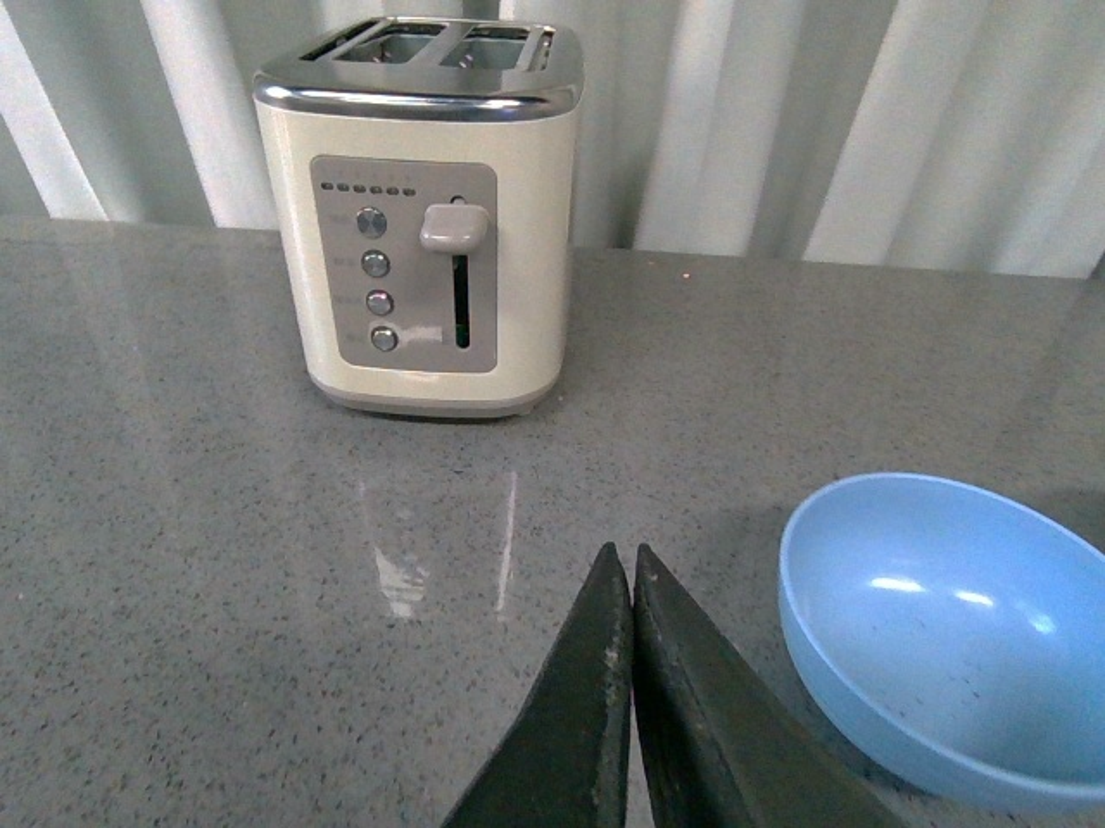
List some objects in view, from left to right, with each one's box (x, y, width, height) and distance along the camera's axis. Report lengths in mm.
1. white curtain: [0, 0, 1105, 278]; 575 mm
2. cream toaster: [254, 17, 330, 400]; 304 mm
3. light blue bowl: [779, 473, 326, 339]; 288 mm

